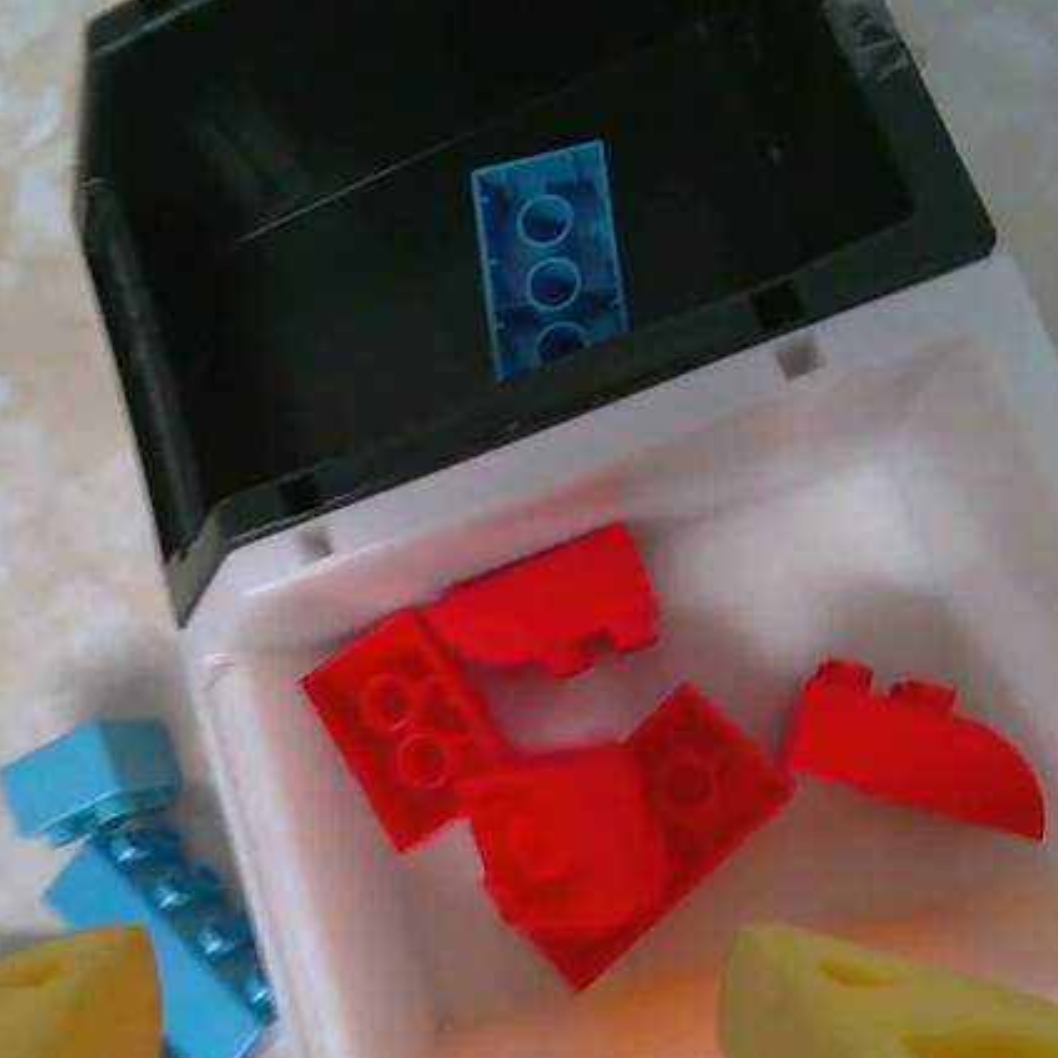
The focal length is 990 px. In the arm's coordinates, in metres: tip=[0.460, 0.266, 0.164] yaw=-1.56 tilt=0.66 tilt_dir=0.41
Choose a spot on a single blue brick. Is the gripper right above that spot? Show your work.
Single blue brick: at (547, 255)
Going straight down, the gripper lands at: (601, 847)
Offset right in the image ≈ -0.009 m
Offset up in the image ≈ 0.138 m
Image right, in the arm's axes = (cos(yaw), sin(yaw)) = (cos(-1.56), sin(-1.56)) = (0.011, -1.000)
Image up, in the arm's axes = (-sin(yaw), cos(yaw)) = (1.000, 0.011)
Move = offset right · image right + offset up · image up = -0.009 · (0.011, -1.000) + 0.138 · (1.000, 0.011) = (0.138, 0.011) m
New position = tip + move = (0.460, 0.266) + (0.138, 0.011) = (0.598, 0.277) m
Distance to move = √(0.138² + 0.011²) = 0.138 m
Lined up (within 0.02 m)? 0.138 ≥ 0.02, so no
